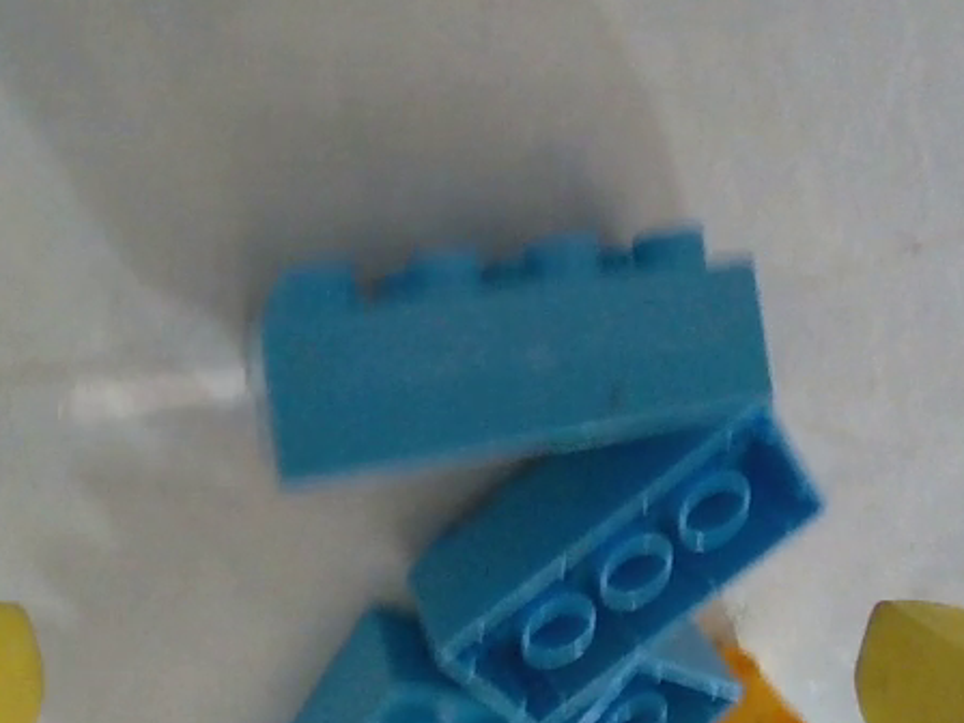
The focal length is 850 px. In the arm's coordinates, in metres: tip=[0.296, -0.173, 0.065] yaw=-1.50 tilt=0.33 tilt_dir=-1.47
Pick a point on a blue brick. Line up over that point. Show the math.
Blue brick: at (519, 358)
Going straight down, the gripper lands at: (347, 428)
Offset right in the image ≈ 0.015 m
Offset up in the image ≈ 0.026 m
Image right, in the arm's axes = (cos(yaw), sin(yaw)) = (cos(-1.50), sin(-1.50)) = (0.071, -0.997)
Image up, in the arm's axes = (-sin(yaw), cos(yaw)) = (0.997, 0.071)
Move = offset right × image right + offset up × image up = 0.015 × (0.071, -0.997) + 0.026 × (0.997, 0.071) = (0.027, -0.013) m
Goal = tip + move = (0.296, -0.173) + (0.027, -0.013) = (0.323, -0.186) m
Length of the move = √(0.027² + (-0.013)²) = 0.030 m
Lined up already (within 0.02 m)? 0.030 ≥ 0.02, so no
